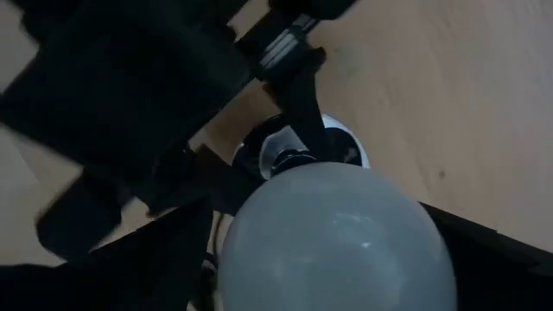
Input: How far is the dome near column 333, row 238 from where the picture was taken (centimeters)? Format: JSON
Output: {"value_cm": 6.6}
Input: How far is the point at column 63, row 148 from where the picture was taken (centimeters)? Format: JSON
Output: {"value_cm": 6.2}
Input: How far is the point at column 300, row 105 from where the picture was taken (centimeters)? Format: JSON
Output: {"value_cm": 12.8}
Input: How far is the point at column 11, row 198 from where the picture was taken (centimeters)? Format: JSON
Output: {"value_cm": 20.8}
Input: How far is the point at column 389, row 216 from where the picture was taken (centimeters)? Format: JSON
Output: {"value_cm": 6.8}
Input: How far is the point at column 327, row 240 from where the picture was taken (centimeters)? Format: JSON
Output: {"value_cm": 6.6}
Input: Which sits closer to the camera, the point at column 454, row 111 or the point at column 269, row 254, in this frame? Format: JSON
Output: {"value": "point at column 269, row 254"}
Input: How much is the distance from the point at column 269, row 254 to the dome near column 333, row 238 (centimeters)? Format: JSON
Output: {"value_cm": 1.6}
